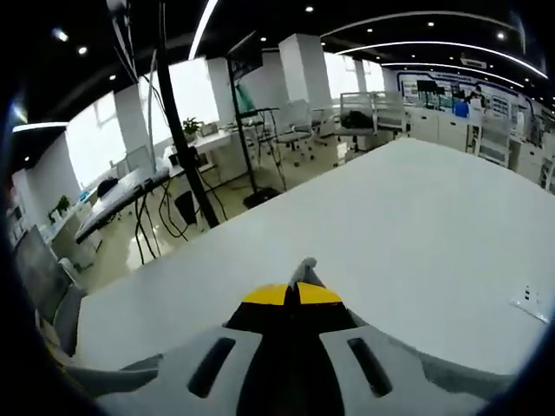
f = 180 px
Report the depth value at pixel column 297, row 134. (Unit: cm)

272.6

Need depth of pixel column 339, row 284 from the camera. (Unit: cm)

18.1

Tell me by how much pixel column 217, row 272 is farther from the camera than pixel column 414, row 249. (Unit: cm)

3.3

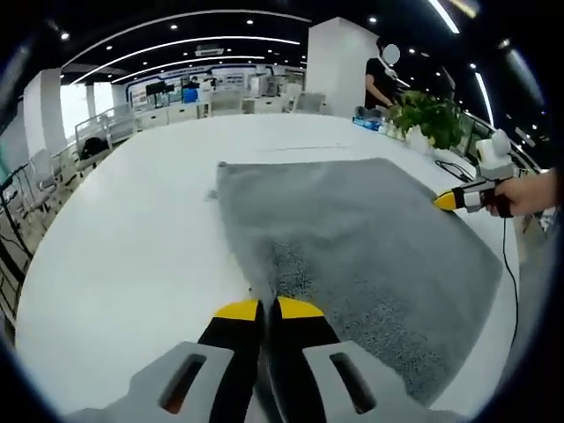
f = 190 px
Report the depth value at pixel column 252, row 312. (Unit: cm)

8.8

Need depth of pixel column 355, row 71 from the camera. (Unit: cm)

227.0

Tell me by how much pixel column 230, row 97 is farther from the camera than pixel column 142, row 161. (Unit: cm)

187.0

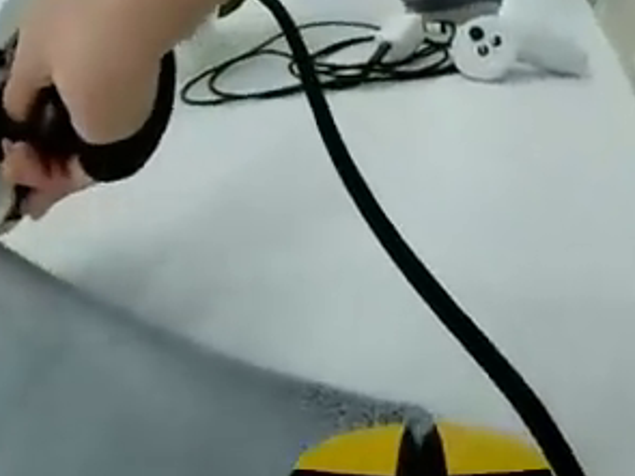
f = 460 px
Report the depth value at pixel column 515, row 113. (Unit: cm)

33.3

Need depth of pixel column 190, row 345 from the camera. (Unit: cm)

20.5

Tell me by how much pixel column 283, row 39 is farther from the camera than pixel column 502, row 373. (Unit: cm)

43.2

